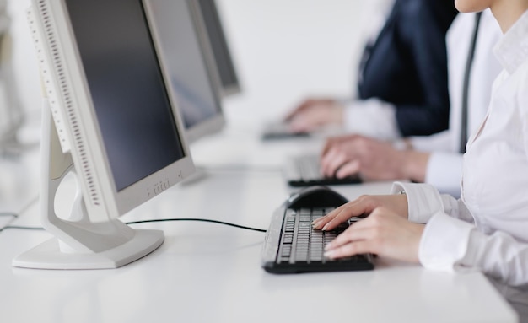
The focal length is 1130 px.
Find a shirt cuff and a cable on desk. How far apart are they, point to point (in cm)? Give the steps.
Shirt cuff: at (444, 243), depth ≈ 164.2 cm
Cable on desk: at (199, 221), depth ≈ 201.5 cm
Offset in the image plane ≈ 37.8 cm
Depth offset = 201.5 - 164.2 = 37.3 cm
Total distance = √(offset in the image plane² + depth offset²) = √(37.8² + 37.3²) = 53.1 cm
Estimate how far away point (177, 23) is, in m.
2.526
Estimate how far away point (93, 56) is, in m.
1.714
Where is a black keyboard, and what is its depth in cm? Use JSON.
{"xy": [304, 244], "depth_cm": 174.6}
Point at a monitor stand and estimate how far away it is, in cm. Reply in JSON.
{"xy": [78, 224], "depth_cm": 180.9}
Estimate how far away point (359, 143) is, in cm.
241.6
